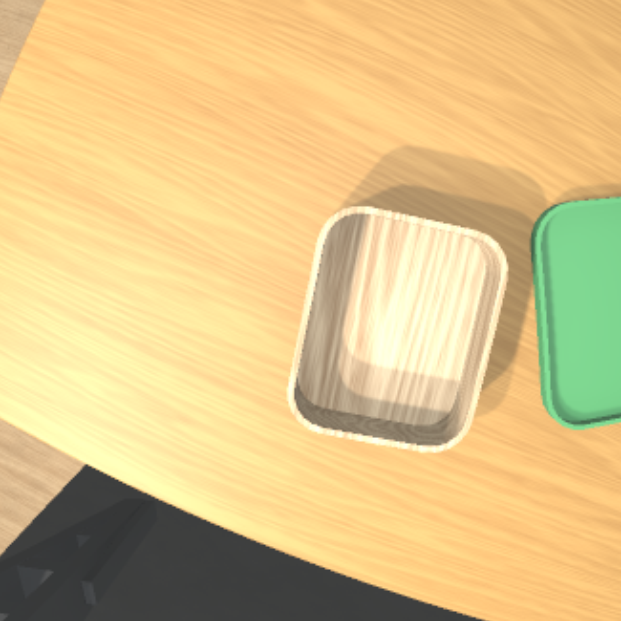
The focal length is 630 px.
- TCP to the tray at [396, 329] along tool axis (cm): 23
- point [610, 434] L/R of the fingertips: right
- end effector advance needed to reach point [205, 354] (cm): 23
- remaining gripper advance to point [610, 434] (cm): 24
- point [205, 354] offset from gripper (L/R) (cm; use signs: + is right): -10
